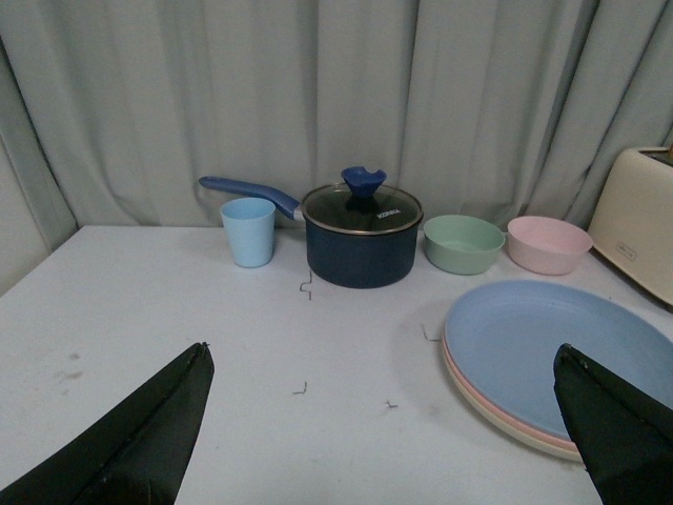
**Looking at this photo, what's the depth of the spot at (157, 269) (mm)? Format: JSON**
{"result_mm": 607}

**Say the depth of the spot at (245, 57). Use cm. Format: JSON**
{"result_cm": 53.8}

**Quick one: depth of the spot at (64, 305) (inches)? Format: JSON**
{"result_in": 21.1}

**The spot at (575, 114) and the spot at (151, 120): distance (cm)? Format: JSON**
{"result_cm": 59.6}

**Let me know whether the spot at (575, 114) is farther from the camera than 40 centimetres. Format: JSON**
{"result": true}

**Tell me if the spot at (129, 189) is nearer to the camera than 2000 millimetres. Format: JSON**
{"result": true}

